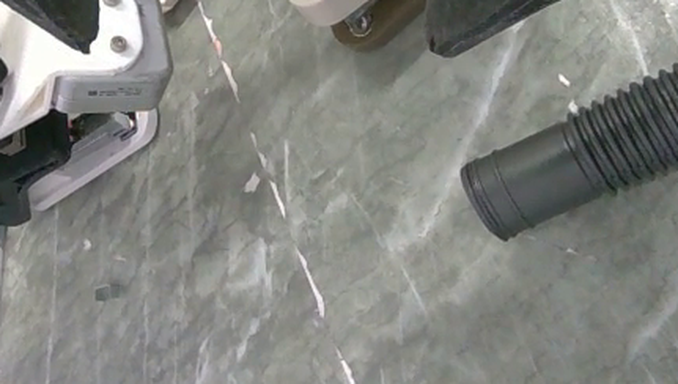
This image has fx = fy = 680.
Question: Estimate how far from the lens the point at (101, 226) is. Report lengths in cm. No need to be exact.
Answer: 33

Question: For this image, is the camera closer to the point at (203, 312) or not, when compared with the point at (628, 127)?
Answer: no

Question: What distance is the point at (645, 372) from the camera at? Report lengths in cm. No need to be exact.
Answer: 19

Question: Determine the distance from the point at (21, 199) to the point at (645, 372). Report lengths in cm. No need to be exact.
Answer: 27

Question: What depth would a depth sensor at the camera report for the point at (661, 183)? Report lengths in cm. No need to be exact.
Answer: 20

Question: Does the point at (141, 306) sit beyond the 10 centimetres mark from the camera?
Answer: yes

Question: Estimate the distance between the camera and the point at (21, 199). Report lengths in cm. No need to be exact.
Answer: 32

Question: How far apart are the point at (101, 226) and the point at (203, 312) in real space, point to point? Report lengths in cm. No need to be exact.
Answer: 8

